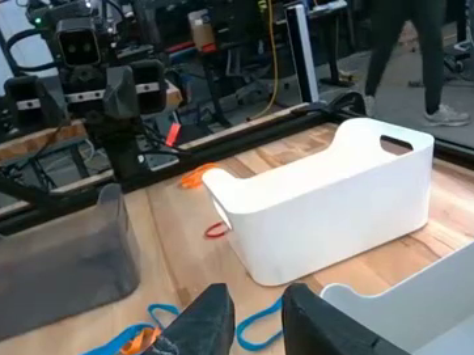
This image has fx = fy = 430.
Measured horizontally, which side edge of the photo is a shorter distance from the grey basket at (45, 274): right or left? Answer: Left
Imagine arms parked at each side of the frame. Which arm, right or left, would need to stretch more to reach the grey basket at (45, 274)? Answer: Right
